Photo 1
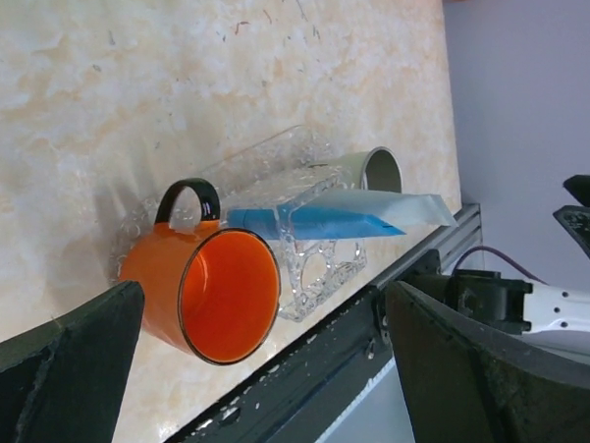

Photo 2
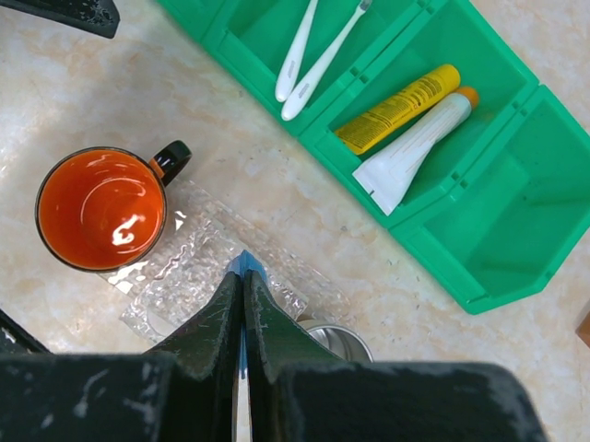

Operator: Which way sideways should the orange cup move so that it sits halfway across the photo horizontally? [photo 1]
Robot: Right.
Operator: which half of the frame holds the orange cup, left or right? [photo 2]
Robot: Left.
